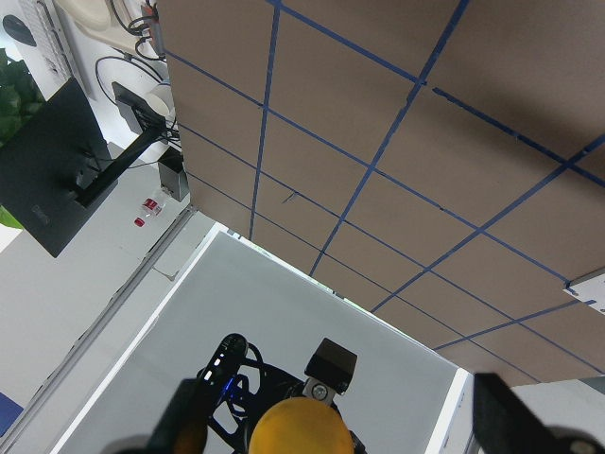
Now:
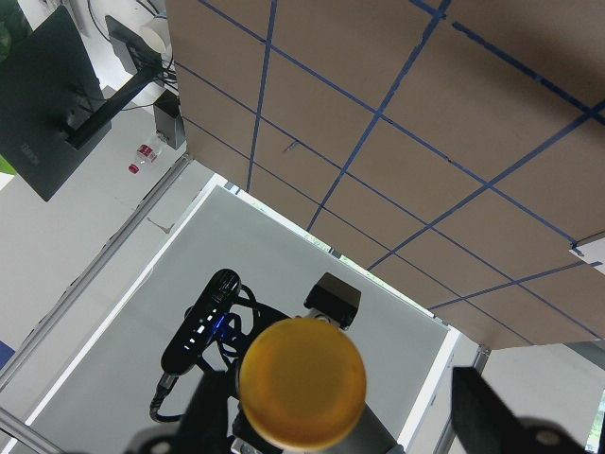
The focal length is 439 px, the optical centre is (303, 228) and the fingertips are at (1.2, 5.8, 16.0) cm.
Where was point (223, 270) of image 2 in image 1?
[231, 335]
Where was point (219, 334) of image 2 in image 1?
[229, 395]
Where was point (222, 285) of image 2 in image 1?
[230, 348]
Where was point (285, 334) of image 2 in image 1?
[285, 415]
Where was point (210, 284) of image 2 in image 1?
[219, 348]
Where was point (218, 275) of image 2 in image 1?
[227, 340]
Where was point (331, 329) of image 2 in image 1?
[324, 406]
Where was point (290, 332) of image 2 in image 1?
[290, 411]
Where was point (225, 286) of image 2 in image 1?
[233, 349]
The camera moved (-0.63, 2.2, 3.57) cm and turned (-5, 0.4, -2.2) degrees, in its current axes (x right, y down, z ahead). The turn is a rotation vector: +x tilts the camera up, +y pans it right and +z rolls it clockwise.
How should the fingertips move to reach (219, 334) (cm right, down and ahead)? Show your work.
Same point in image 1: (229, 395)
Lens distortion: small
With the camera's turn undone = (229, 395) rotated by (5, -0.4, 2.2) degrees = (223, 350)
Parallax in y = 350 - 334 = 16 px
Pixels from centre = 350 - 228 = 122 px
Depth = (focal length * move down - pixels from centre * move ahead) / parallax = (439 * 2.2 - 122 * 3.57) / 16 = (965.8 - 435.54) / 16 = 530.26 / 16 = 33.1 cm
Right of the camera = (x - centre x) * depth / focal length = (219 - 303) * 33.1 / 439 = -6.3 cm
Down from the camera = (y - centre y) * depth / focal length = (334 - 228) * 33.1 / 439 = 8.0 cm
From the fingertips = (right, down, depth) - fingertips = (-6.3, 8.0, 33.1) - (1.2, 5.8, 16.0) = (-7.5, 2.2, 17.1) cm
Would closing now pinch that exact spot? no
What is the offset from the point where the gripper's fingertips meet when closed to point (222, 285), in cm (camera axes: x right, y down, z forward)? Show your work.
Same point in image 1: (230, 348)
Lens distortion: small
With the camera's turn undone = (230, 348) rotated by (5, -0.4, 2.2) degrees = (225, 305)
Parallax in y = 305 - 285 = 20 px
Pixels from centre = 305 - 228 = 77 px
Depth = (focal length * move down - pixels from centre * move ahead) / parallax = (439 * 2.2 - 77 * 3.57) / 20 = (965.8 - 274.89) / 20 = 690.91 / 20 = 34.5 cm
Right of the camera = (x - centre x) * depth / focal length = (222 - 303) * 34.5 / 439 = -6.4 cm
Down from the camera = (y - centre y) * depth / focal length = (285 - 228) * 34.5 / 439 = 4.5 cm
From the fingertips = (right, down, depth) - fingertips = (-6.4, 4.5, 34.5) - (1.2, 5.8, 16.0) = (-7.6, -1.3, 18.5) cm
Would closing now pinch that exact spot? no
